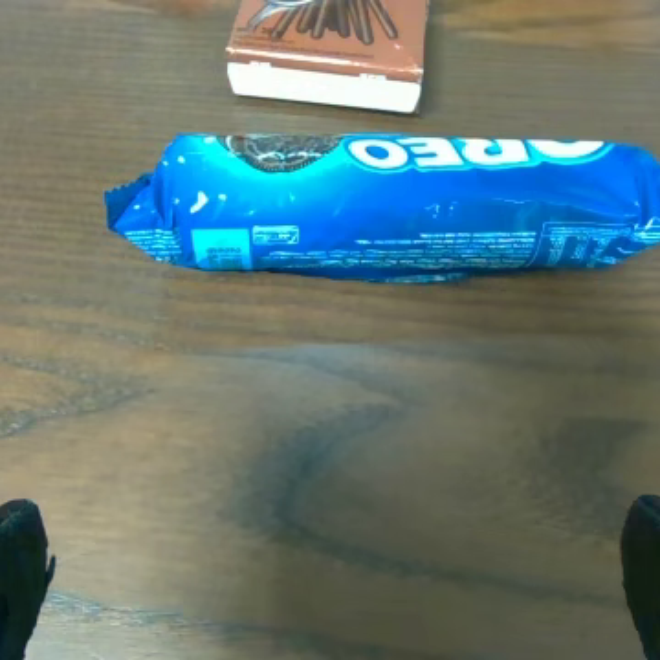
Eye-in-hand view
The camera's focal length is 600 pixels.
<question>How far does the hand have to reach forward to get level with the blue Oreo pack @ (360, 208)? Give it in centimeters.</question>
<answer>Approximately 10 cm.</answer>
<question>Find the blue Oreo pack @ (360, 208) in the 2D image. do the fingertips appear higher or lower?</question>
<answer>Lower.</answer>
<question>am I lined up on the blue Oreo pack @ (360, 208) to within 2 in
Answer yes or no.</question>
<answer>Yes.</answer>
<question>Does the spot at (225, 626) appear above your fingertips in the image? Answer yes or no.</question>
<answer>No.</answer>
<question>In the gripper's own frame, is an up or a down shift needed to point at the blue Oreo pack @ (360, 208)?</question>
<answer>Up.</answer>
